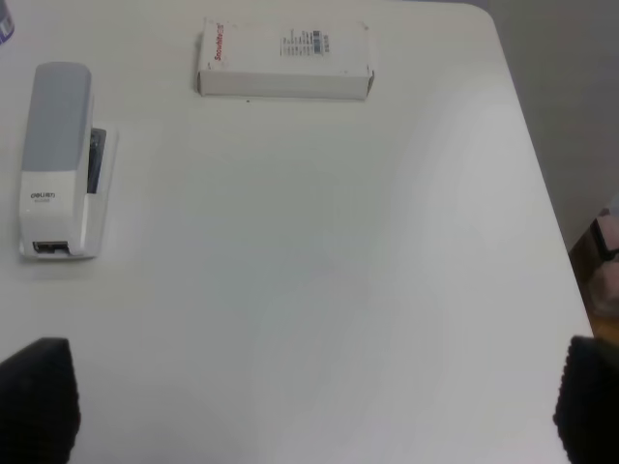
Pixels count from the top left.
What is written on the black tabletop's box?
The tabletop is actually white, and the box on it has small red lettering and a printed label.

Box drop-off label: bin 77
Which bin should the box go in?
Bin 77

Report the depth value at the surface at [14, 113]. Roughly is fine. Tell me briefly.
From the lens, the surface at [14, 113] is about 50 centimetres away.

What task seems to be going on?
Possibly tabletop manipulation; no object is being held yet.

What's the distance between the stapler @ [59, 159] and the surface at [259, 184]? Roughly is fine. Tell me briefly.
The real-world distance between the stapler @ [59, 159] and the surface at [259, 184] is approximately 15 centimetres.

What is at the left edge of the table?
It is a grey and white stapler.

